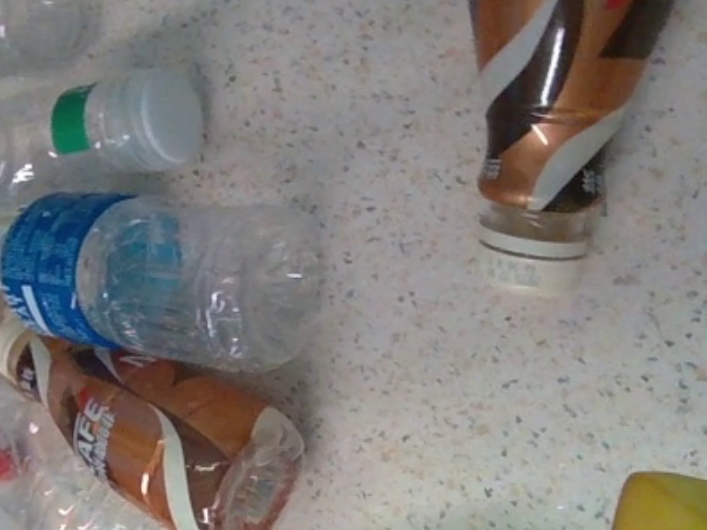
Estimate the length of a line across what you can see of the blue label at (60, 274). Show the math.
Actual span ≈ 5.7 cm
Edges: (55, 335), (69, 194)
Span in the image = √((69 − 55)² + (335 − 194)²) = 142 px
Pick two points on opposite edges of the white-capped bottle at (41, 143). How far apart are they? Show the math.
Actual span ≈ 4.7 cm
Edges: (30, 85), (51, 191)
Span in the image = √((51 − 30)² + (191 − 85)²) = 108 px
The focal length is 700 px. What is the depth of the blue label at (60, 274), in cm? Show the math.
Depth = focal length × actual span / span in the image = 700 × 5.7 / 142 = 28.1 cm
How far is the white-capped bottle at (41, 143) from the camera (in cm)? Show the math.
Depth = focal length × actual span / span in the image = 700 × 4.7 / 108 = 30.5 cm
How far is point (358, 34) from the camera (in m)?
0.265
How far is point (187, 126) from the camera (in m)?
0.281
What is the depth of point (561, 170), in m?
0.200
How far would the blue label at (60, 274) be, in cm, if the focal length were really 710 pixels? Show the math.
Depth = focal length × actual span / span in the image = 710 × 5.7 / 142 = 28.5 cm
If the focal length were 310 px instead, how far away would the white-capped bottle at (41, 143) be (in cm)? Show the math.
Depth = focal length × actual span / span in the image = 310 × 4.7 / 108 = 13.5 cm
